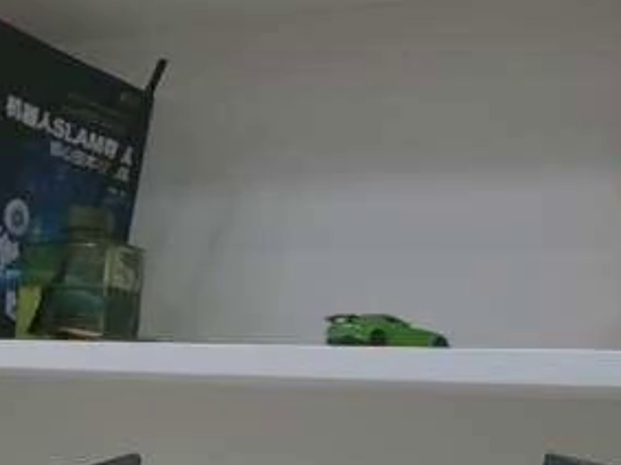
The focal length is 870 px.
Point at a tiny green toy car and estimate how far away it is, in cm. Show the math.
Position in the image: (347, 327)
Endpoints: (328, 330), (426, 330)
Size in the image = 426 − 328 = 98 px
Real size ≈ 6.1 cm
Depth = focal length × real size / size in the image = 870 × 6.1 / 98 = 54.2 cm
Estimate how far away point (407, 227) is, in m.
0.71
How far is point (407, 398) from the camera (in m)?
0.69
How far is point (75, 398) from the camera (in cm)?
79.4
